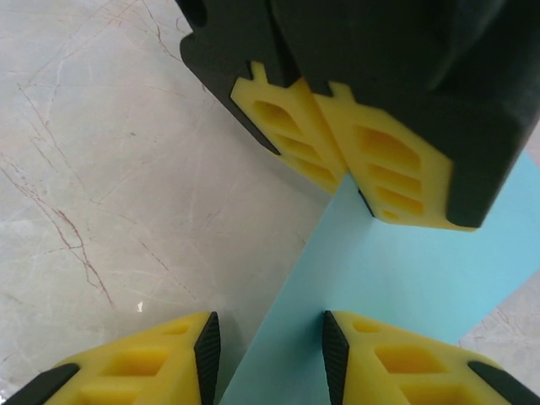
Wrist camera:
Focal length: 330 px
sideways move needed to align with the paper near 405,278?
Close to 48mm right.

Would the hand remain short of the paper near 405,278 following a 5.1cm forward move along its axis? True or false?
False.

